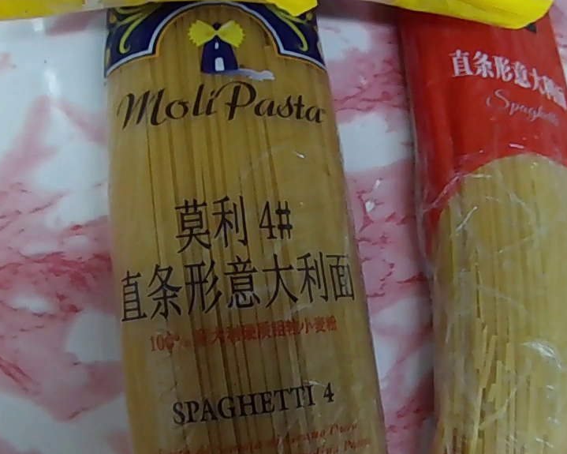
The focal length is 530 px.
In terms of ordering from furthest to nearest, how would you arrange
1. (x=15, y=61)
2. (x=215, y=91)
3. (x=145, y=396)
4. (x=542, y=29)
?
1. (x=542, y=29)
2. (x=15, y=61)
3. (x=215, y=91)
4. (x=145, y=396)

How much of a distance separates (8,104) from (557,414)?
22.5 cm

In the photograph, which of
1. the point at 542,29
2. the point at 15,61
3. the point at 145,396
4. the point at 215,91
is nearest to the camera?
the point at 145,396

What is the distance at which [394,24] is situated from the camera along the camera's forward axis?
222 mm

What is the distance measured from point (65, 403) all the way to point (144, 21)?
0.420 feet

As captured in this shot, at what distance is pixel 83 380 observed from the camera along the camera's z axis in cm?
15.7

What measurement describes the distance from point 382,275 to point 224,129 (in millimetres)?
76

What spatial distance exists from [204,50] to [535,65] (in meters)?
0.134

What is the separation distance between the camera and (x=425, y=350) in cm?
18.4

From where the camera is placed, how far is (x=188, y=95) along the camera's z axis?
0.523ft

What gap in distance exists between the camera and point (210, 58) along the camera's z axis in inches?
6.45

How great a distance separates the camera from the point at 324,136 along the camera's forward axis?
17.5cm

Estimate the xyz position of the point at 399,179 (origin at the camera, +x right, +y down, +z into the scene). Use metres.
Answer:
(0.044, -0.018, 0.200)

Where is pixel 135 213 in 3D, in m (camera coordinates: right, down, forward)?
(-0.043, -0.004, 0.151)

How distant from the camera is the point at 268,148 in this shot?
160mm

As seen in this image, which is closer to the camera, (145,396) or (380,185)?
(145,396)

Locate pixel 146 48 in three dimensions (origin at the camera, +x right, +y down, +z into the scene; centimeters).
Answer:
(-4.4, -5.9, 16.3)

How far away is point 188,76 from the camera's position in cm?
16.1

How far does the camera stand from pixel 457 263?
0.567 feet

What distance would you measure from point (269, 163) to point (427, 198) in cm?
6.2

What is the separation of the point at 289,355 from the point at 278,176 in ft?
0.172

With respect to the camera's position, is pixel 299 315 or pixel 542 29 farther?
pixel 542 29

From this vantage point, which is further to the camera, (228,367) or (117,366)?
(117,366)
